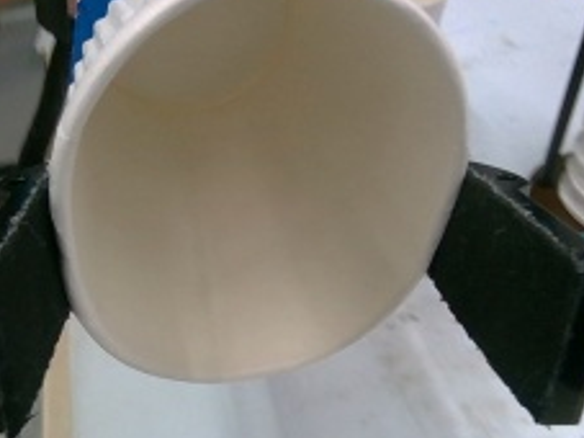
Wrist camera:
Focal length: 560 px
[request] What's the camera depth reading for pixel (x=487, y=385) in inches? Tell me briefly.
[reply] Roughly 9.8 inches.
[request] Estimate the camera's range to pixel (x=122, y=222). Use inches. Tell me briefly.
[reply] The camera is 4.6 inches from pixel (x=122, y=222).
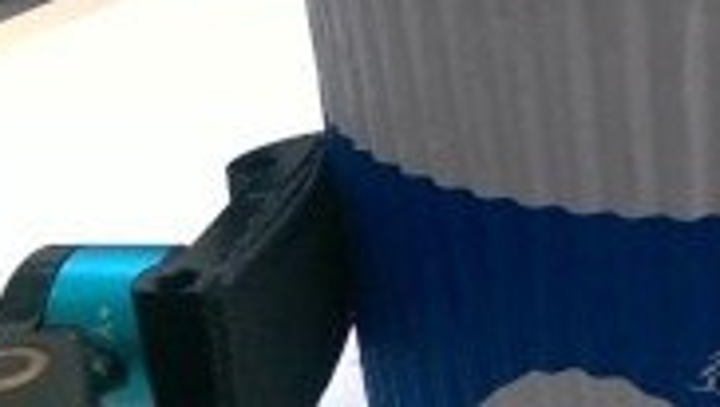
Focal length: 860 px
[request] What's the camera depth reading for pixel (x=674, y=405) in inches? Tell me briefly.
[reply] Roughly 2.8 inches.
[request] Estimate the camera's range to pixel (x=694, y=306). Use inches. Tell me briefly.
[reply] The camera is 2.7 inches from pixel (x=694, y=306).
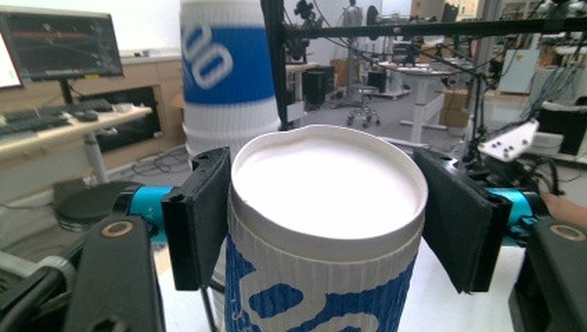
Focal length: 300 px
[request] What's the camera depth reading for pixel (x=411, y=291) in inches? Tell me briefly.
[reply] Roughly 16.8 inches.
[request] Estimate the camera's range to pixel (x=569, y=112). Use inches. Tell me briefly.
[reply] The camera is 88.0 inches from pixel (x=569, y=112).
